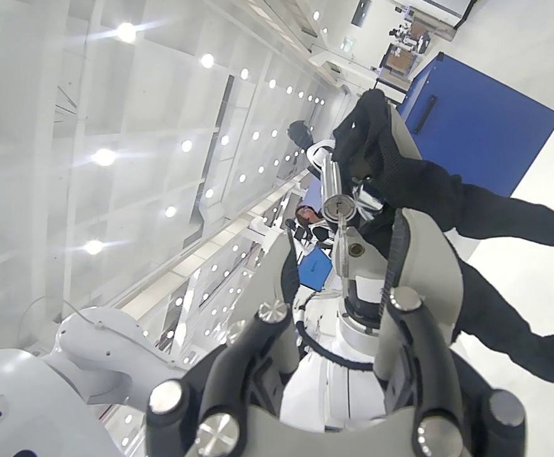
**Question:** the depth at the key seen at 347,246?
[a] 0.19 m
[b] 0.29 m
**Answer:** [a]

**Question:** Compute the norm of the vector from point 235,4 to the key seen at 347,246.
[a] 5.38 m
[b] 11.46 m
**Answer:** [a]

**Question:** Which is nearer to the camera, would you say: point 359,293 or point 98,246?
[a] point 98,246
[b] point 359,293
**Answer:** [b]

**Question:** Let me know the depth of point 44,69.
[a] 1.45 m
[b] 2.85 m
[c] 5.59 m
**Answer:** [b]

